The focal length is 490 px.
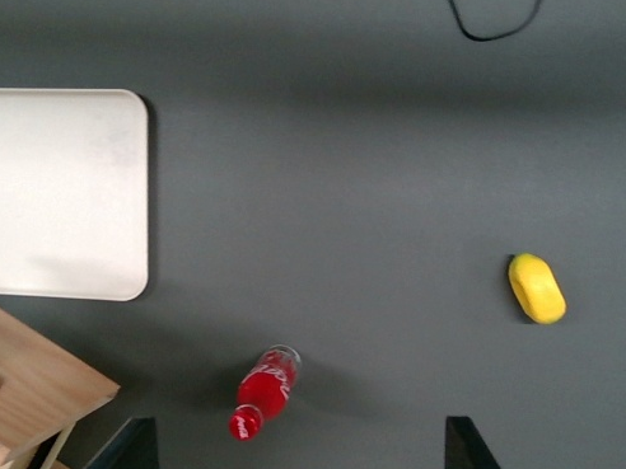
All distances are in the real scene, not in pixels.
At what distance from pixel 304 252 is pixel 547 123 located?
1.091ft

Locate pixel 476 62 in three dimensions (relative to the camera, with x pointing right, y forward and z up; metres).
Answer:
(0.196, 0.590, 0.205)

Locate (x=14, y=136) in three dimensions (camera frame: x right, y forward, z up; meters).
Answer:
(-0.392, 0.658, 0.128)

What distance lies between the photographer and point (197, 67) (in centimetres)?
62.7

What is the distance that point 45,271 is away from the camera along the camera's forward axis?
2.173 feet

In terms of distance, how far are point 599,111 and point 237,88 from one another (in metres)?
0.439

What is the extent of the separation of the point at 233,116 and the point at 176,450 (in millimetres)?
452

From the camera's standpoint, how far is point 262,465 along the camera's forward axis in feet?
2.111

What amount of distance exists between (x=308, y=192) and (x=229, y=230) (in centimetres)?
11.3

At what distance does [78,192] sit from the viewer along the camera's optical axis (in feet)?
2.139

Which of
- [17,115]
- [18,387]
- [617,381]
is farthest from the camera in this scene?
[17,115]

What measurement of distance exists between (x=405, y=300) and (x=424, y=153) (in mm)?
184

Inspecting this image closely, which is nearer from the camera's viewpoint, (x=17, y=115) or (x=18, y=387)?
(x=18, y=387)

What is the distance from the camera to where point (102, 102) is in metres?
0.641

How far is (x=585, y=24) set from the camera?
1.884 feet

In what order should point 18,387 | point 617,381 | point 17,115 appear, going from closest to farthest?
1. point 18,387
2. point 617,381
3. point 17,115

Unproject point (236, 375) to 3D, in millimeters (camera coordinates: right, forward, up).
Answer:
(-101, 641, -187)

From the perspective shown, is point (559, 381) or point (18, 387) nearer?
point (18, 387)

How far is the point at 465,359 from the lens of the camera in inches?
23.87

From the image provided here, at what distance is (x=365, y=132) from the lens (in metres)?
0.608

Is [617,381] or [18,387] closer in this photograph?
[18,387]

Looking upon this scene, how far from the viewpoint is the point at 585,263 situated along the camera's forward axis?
23.04 inches

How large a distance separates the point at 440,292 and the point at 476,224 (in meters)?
0.095
